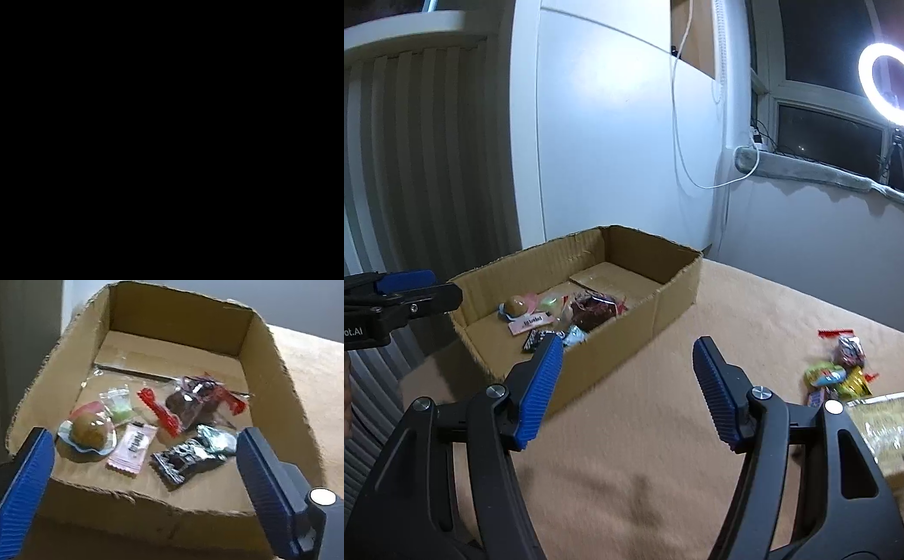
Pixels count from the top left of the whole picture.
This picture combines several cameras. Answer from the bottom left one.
1. Quick one: depth of the cardboard box near column 263, row 340? No need to be exact.
It's roughly 30 cm from the lens.
2. At what distance from the camera does the pink wafer packet near column 133, row 445 appear? No need to be exact.
23 cm, roughly.
3. Let me know the depth of the point at column 284, row 545. No need to be exact.
Close to 8 cm.
4. Based on this photo, what's the distance between the pink wafer packet near column 133, row 445 and the cardboard box near column 263, row 340? No need to be exact.
Somewhere around 17 cm.
5. Between the point at column 281, row 325 and the green packet near column 218, row 438, which is at greater depth?
My answer is the point at column 281, row 325.
6. What's the distance between the green packet near column 218, row 438 and the point at column 284, row 545? No need to be exact.
approx 17 cm
7. Please tell me the depth of the point at column 143, row 291 as seen from the camera. No need to be exact.
About 33 cm from the camera.
